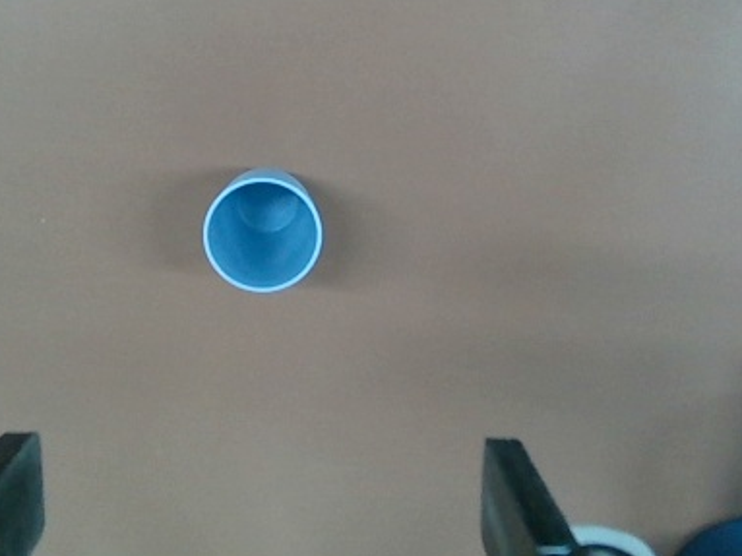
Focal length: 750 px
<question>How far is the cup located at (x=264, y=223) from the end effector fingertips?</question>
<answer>about 0.440 meters</answer>
